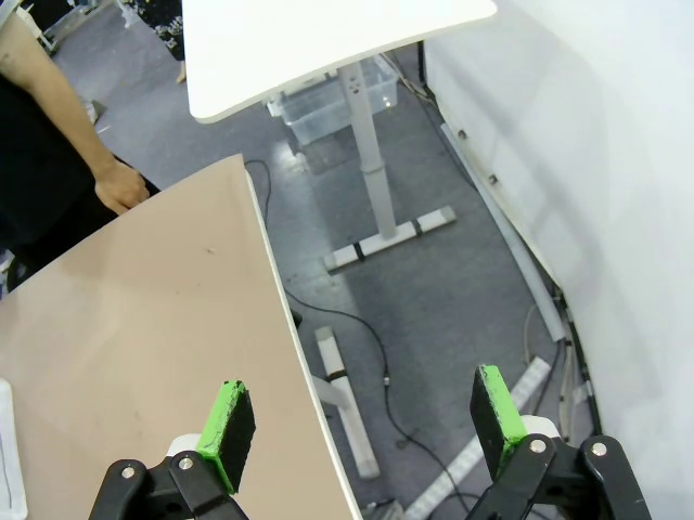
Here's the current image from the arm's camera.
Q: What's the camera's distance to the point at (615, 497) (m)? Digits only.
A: 0.06
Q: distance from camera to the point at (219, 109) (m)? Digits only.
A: 0.58
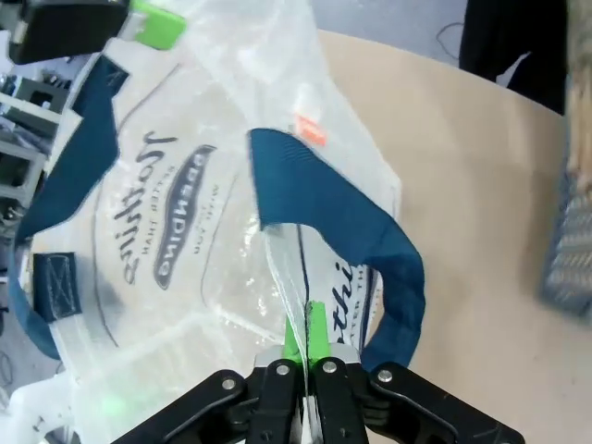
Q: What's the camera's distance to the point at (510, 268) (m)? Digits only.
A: 0.30
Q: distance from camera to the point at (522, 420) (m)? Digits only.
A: 0.28
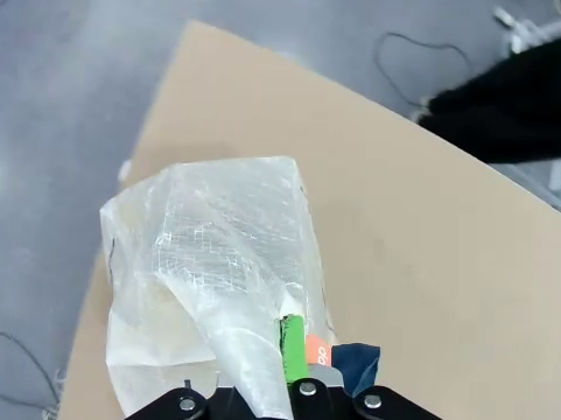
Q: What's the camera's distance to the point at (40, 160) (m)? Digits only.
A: 1.18
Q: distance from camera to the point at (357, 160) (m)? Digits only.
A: 0.54
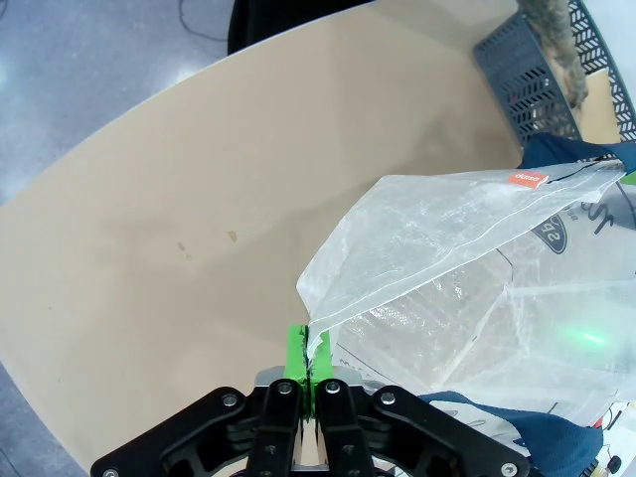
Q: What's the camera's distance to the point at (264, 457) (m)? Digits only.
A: 0.07
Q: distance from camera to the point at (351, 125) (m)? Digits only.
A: 0.41
